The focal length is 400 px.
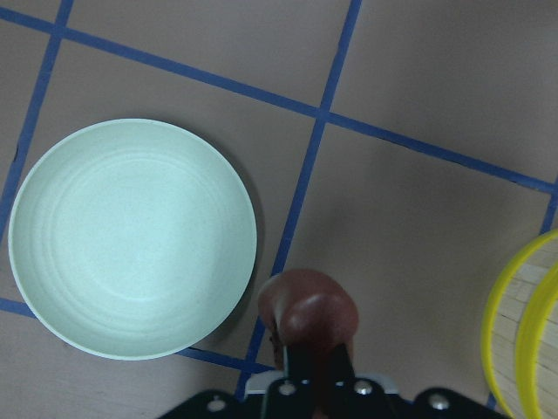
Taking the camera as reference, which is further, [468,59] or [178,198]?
[468,59]

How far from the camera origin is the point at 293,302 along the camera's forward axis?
137 mm

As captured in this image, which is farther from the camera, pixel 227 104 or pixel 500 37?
pixel 500 37

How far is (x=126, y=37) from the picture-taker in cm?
35.4

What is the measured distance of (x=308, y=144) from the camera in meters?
0.371

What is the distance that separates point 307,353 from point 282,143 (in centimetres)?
25.4

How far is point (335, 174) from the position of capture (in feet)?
1.229

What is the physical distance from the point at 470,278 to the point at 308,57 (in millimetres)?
261

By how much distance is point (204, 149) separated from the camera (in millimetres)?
346

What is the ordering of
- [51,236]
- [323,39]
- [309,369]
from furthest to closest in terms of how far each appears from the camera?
[323,39] → [51,236] → [309,369]

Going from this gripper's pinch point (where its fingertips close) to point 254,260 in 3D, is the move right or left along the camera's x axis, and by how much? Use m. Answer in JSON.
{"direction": "left", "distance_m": 0.036}

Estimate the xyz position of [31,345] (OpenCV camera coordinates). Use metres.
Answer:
(-0.221, 0.120, 0.353)

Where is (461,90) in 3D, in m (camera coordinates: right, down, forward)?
(0.170, -0.113, 0.384)

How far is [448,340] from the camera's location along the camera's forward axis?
0.390 metres

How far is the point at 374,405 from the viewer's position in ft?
0.352

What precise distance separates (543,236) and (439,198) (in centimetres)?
11.0

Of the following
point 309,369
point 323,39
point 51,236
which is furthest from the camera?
point 323,39

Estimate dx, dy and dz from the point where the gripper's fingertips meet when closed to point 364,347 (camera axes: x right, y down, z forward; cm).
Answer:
(6.6, 7.3, 22.1)

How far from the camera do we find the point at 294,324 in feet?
0.440

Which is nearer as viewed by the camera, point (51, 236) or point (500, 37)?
point (51, 236)

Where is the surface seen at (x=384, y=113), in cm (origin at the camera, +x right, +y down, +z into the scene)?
(9.6, -9.0, 37.8)

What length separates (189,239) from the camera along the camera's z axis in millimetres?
360

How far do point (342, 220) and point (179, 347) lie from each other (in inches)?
7.15

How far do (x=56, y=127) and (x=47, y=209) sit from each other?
7.3 cm

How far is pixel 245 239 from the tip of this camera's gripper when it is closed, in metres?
0.200

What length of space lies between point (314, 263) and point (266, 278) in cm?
4.7

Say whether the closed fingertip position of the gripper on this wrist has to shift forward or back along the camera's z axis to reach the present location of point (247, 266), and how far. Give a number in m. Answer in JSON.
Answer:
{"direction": "forward", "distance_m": 0.189}
